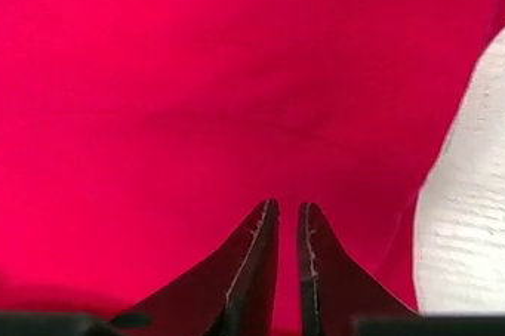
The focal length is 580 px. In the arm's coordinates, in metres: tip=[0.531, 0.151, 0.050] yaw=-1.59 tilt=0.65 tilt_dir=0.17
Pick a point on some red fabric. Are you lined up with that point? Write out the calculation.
Red fabric: pixel (138, 14)
Going straight down, the gripper lands at: (304, 183)
Offset right in the image: about -0.049 m
Offset up in the image: about 0.050 m
Image right, in the arm's axes = (cos(yaw), sin(yaw)) = (cos(-1.59), sin(-1.59)) = (-0.019, -1.000)
Image up, in the arm's axes = (-sin(yaw), cos(yaw)) = (1.000, -0.019)
Move = offset right * image right + offset up * image up = -0.049 * (-0.019, -1.000) + 0.050 * (1.000, -0.019) = (0.051, 0.048) m
Target = tip + move = (0.531, 0.151) + (0.051, 0.048) = (0.582, 0.199) m
Distance to move = sqrt(0.051^2 + 0.048^2) = 0.070 m
Lined up (within 0.02 m)? 0.070 >= 0.02, so no
